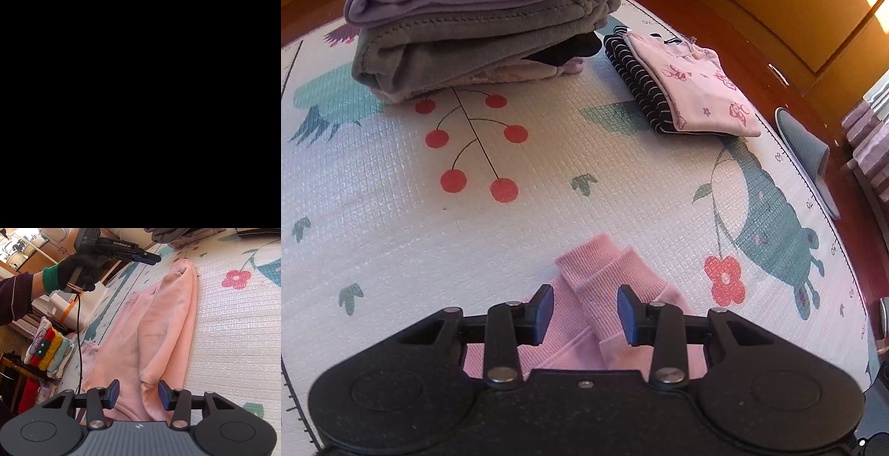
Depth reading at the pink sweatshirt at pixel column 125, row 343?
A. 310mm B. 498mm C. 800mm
A

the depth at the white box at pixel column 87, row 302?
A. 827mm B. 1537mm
A

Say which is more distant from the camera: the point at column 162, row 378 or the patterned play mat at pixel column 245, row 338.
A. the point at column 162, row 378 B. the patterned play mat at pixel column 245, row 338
A

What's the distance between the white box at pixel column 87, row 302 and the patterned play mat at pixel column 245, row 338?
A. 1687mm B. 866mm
B

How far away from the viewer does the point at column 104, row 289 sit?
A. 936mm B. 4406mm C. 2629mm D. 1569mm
A

